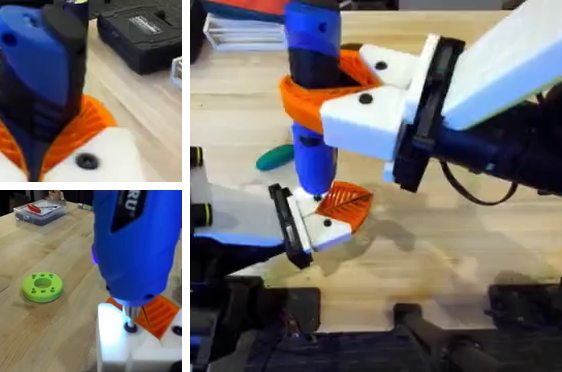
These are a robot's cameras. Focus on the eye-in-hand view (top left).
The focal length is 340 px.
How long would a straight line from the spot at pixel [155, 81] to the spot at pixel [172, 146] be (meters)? Close to 0.189 meters.
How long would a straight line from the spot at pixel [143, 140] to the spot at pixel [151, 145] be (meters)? Close to 0.016 meters.
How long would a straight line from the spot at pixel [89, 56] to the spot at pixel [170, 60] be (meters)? Close to 0.186 meters.
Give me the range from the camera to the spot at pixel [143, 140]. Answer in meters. Approximately 0.638 meters.
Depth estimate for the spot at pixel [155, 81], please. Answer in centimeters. Depth: 77.9 centimeters.
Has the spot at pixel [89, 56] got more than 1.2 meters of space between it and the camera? No.
